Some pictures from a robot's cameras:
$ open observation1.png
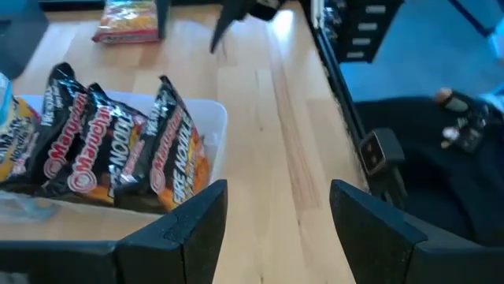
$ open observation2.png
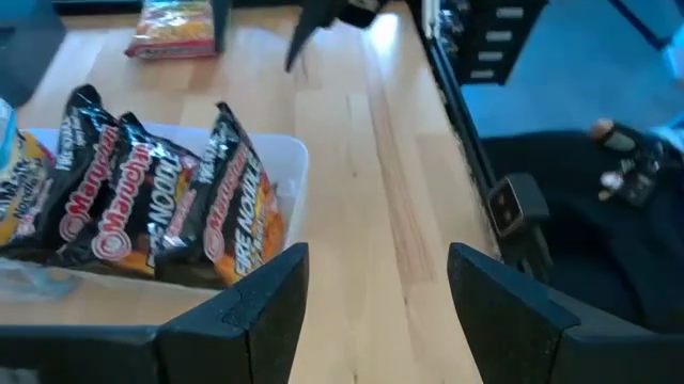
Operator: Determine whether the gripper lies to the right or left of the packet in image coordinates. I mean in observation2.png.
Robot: Right.
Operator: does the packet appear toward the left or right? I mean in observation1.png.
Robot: Left.
